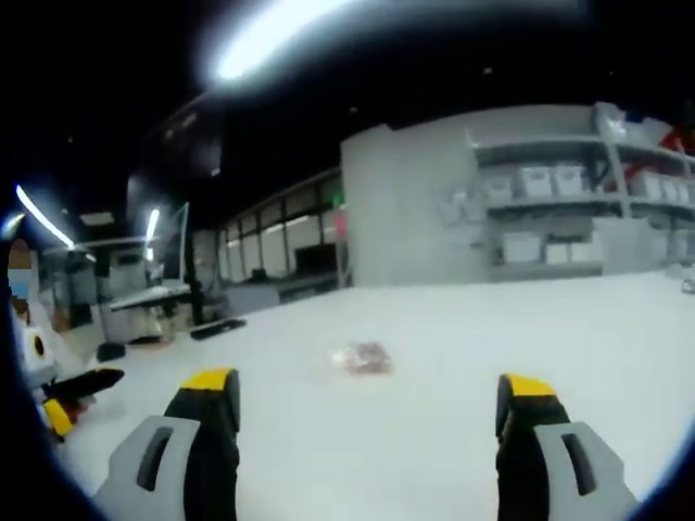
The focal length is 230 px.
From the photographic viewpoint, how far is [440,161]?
243.1 centimetres

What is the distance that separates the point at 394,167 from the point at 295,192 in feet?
7.343

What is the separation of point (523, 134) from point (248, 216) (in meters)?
5.226

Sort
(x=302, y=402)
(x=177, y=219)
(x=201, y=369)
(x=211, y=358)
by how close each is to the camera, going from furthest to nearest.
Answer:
1. (x=177, y=219)
2. (x=211, y=358)
3. (x=201, y=369)
4. (x=302, y=402)

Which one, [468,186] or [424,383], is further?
[468,186]

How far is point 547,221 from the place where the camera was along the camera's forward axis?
184.7 cm

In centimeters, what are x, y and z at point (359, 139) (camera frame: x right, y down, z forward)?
(-5.3, -175.5, 271.3)

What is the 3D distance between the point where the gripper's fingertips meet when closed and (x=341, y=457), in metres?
0.101

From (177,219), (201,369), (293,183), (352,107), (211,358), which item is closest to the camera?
(201,369)

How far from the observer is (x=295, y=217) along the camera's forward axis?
4.131 meters

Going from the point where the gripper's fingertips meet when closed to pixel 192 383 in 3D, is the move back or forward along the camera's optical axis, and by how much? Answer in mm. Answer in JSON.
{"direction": "back", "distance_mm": 54}

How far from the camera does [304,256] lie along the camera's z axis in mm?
3584

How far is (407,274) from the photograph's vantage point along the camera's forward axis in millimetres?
2667

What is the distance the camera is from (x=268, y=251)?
4.440 metres

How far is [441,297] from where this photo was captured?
2.443ft

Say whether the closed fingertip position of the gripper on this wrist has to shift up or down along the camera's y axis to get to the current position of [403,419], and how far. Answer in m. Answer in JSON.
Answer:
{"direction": "down", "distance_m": 0.088}

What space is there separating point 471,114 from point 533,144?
1.025 meters

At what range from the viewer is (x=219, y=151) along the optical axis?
0.467 metres

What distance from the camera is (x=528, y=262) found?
175.5 cm

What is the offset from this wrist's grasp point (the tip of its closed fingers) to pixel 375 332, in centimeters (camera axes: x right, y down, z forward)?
(1.2, 7.3, 34.0)

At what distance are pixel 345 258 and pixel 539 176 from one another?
7.653ft

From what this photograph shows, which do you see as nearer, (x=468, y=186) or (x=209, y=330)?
(x=209, y=330)

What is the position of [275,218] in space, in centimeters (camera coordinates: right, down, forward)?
(-179.9, -106.2, 434.8)

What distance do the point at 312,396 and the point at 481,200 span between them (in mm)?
1995

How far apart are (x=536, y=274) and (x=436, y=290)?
135.5 centimetres

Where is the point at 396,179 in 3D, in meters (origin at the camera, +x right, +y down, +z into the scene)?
(0.403, -1.116, 2.637)

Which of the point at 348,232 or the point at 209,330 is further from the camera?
the point at 348,232
